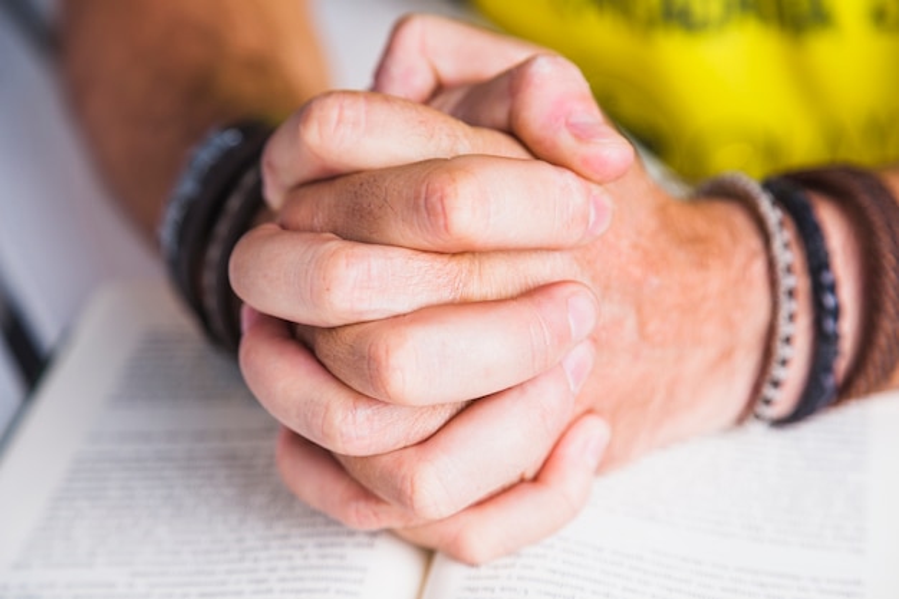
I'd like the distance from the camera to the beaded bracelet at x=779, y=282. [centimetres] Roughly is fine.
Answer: 38
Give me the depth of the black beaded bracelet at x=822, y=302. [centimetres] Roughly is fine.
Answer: 38
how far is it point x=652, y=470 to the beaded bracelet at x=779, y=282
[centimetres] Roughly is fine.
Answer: 6
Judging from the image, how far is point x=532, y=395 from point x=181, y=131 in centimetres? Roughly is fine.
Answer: 20
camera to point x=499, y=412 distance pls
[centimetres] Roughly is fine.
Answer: 34
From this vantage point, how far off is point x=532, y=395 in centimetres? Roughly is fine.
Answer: 34
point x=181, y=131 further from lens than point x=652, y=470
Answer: yes
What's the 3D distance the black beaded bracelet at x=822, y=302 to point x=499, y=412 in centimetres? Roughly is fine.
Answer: 10
